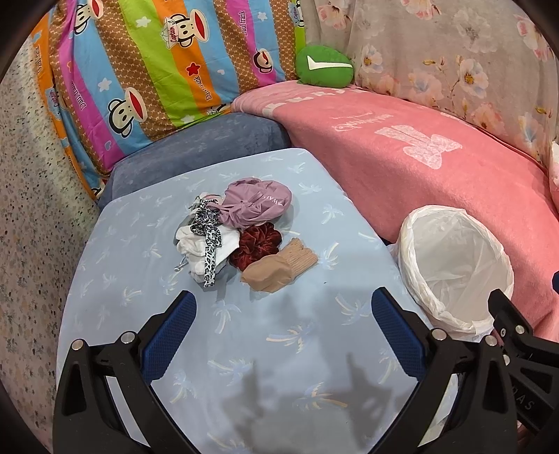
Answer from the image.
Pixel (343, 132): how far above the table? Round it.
4cm

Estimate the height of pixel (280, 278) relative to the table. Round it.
2cm

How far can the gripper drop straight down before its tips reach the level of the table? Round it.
14cm

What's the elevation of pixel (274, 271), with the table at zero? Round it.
4cm

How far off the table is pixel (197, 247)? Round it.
6cm

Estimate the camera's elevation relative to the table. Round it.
26cm

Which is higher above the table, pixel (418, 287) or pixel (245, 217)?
pixel (245, 217)

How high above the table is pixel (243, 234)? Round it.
4cm

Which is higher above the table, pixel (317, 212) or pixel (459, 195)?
pixel (459, 195)

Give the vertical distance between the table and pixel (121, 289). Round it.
0cm

